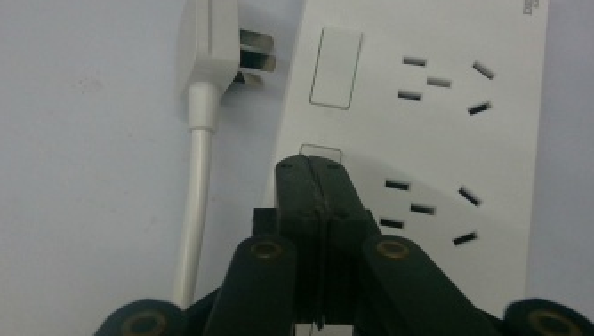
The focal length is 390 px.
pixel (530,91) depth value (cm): 13
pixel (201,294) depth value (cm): 15
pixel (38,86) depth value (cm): 16
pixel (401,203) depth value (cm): 13
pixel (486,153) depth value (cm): 13
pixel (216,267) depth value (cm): 15
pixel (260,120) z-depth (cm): 16
